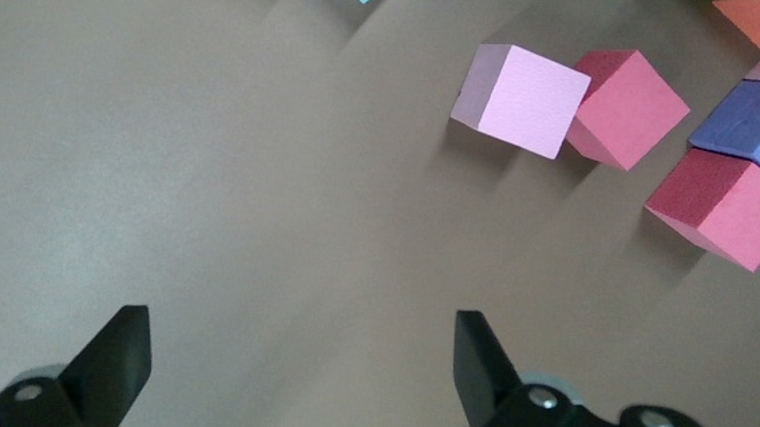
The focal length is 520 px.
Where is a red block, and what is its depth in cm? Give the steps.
Position in the image: (630, 107)
Edges: (575, 66), (652, 146)
Size in pixels = √((652 - 575)² + (146 - 66)²) = 111 px
True size ≈ 7.8 cm
Distance from the camera = focal length · true size / size in pixels = 520 · 7.8 / 111 = 36.5 cm
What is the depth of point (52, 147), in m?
0.390
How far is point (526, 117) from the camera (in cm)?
34.0
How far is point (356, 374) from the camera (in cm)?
43.5
